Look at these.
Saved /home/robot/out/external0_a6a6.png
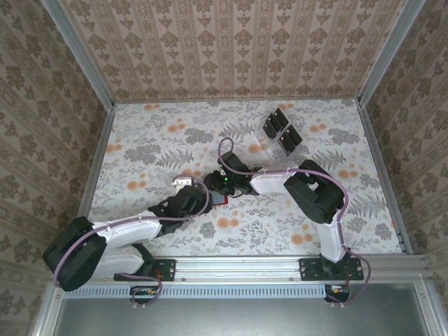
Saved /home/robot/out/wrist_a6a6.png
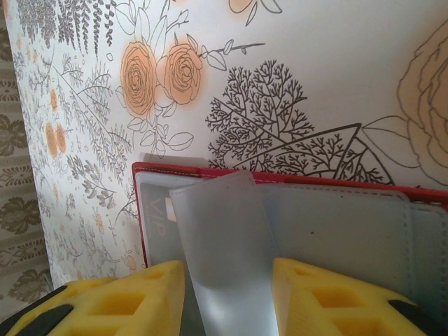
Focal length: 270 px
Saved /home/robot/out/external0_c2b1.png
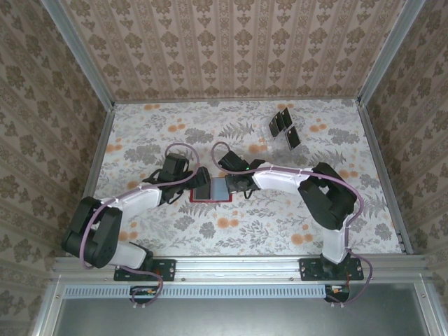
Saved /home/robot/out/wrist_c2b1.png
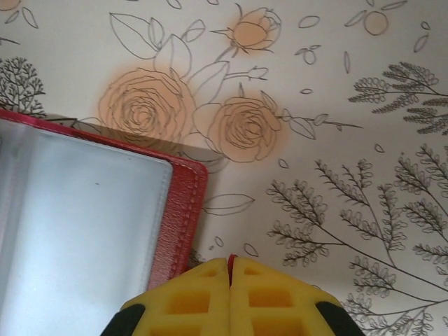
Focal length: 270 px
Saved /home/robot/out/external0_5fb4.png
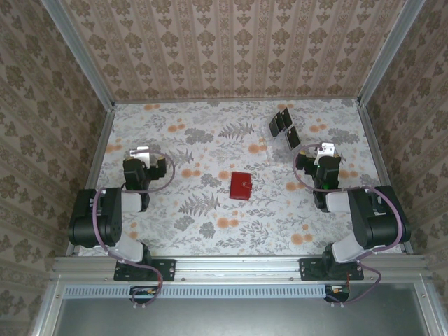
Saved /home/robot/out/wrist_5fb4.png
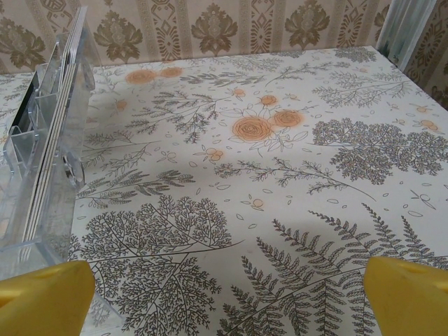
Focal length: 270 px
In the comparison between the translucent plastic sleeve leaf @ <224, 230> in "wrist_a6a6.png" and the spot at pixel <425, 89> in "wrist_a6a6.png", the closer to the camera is the spot at pixel <425, 89> in "wrist_a6a6.png".
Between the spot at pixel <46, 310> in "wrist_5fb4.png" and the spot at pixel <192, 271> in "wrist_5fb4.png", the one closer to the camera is the spot at pixel <46, 310> in "wrist_5fb4.png".
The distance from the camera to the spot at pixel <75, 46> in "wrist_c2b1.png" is 11.3 centimeters.
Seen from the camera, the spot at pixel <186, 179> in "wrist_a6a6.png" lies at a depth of 11.9 centimeters.
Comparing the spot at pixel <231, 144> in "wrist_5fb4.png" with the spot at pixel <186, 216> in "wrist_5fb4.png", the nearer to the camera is the spot at pixel <186, 216> in "wrist_5fb4.png".
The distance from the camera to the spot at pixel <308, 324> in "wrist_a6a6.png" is 5.9 centimeters.
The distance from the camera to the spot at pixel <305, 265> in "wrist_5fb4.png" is 17.9 centimeters.
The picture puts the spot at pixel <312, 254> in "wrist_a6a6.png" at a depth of 8.5 centimeters.
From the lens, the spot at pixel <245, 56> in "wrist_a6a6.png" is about 9.5 centimeters away.
